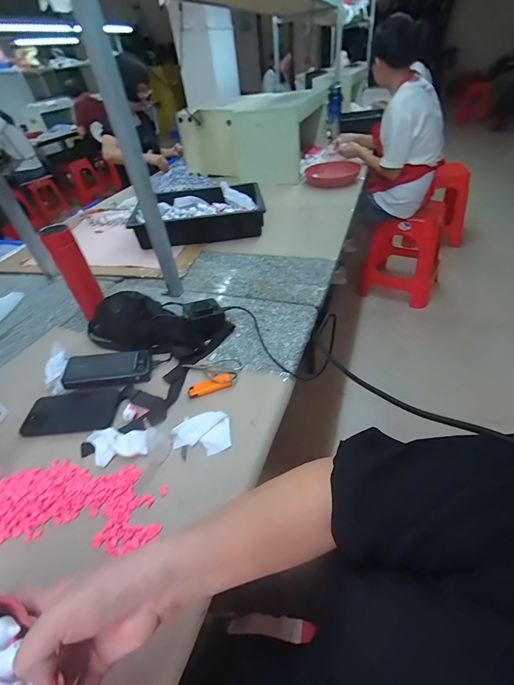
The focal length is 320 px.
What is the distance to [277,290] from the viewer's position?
81.4 cm

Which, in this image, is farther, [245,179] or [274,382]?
[245,179]

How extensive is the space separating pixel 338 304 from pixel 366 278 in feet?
0.971

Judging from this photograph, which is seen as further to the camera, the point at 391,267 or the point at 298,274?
the point at 391,267

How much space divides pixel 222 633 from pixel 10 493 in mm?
375

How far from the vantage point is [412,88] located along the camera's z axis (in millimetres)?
1377

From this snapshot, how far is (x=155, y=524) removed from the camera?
1.349 ft

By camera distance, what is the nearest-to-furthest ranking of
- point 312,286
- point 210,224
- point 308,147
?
point 312,286
point 210,224
point 308,147

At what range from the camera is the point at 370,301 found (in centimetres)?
187.0

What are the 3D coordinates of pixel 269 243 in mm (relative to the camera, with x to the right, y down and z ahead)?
(59, -452, 1445)

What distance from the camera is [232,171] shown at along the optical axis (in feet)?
5.539

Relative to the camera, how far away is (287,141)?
55.20 inches

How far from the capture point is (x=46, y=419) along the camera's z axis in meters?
0.551

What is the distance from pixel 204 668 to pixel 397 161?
1807mm

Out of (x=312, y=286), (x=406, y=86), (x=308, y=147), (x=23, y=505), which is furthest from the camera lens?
(x=308, y=147)

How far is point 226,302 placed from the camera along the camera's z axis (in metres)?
0.781

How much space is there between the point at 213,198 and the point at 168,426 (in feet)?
3.236

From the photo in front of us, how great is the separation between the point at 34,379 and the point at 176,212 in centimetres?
73.7

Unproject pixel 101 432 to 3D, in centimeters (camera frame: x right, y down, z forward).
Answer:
(-25.8, 14.9, 52.2)

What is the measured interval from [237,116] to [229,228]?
79.3 centimetres

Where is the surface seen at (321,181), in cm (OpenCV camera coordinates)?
(27.8, -69.4, 135.4)

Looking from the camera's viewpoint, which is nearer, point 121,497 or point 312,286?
point 121,497

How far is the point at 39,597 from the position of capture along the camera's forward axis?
0.807ft
